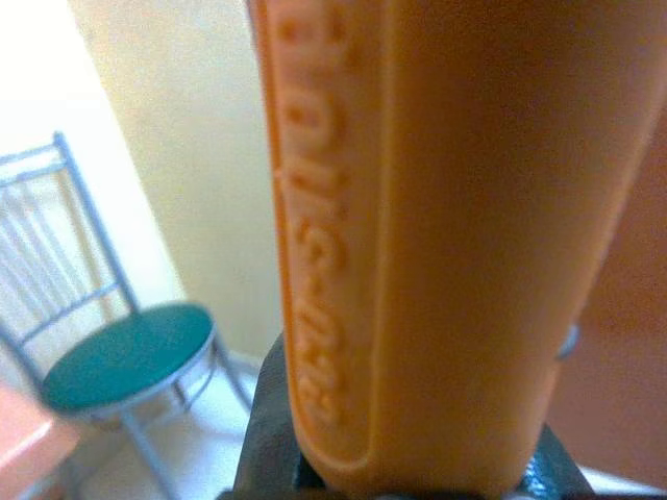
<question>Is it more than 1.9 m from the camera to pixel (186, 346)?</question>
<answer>No</answer>
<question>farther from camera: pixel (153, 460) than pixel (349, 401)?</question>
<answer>Yes</answer>
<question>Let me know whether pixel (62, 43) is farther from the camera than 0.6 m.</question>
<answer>Yes</answer>
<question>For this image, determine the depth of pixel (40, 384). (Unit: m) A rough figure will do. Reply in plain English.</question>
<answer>Roughly 0.82 m from the viewpoint.</answer>
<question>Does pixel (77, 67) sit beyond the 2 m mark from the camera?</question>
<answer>No</answer>
